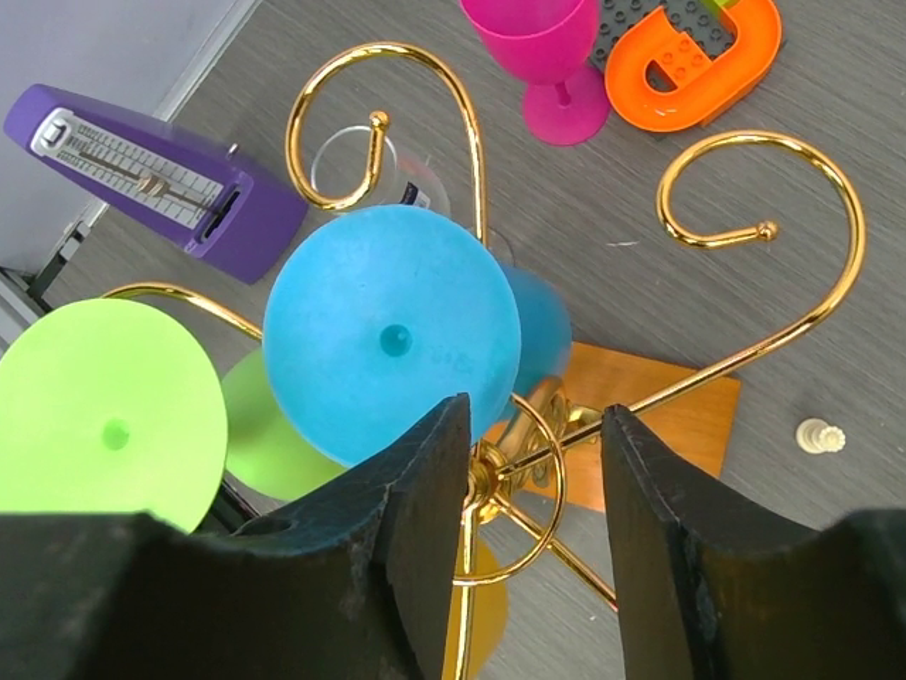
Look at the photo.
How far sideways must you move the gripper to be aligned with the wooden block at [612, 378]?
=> 5.6 centimetres right
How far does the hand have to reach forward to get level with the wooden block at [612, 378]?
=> 19.6 centimetres
